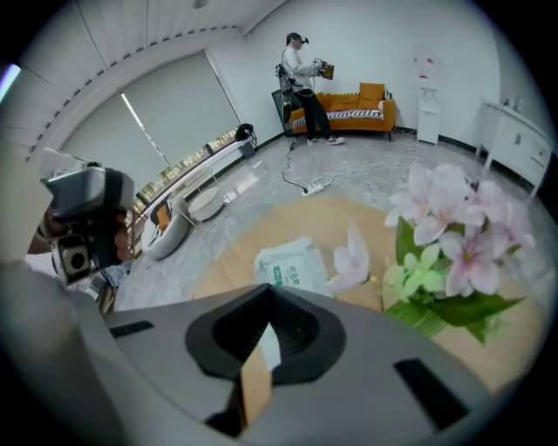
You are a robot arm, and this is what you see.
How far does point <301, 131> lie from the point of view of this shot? ~2.126 m
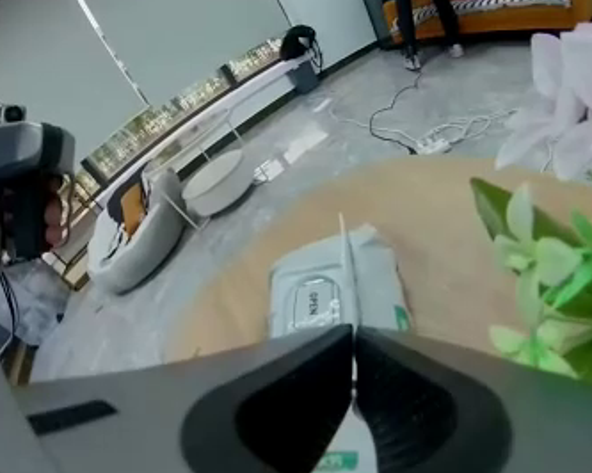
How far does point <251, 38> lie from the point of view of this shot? ~2.441 m
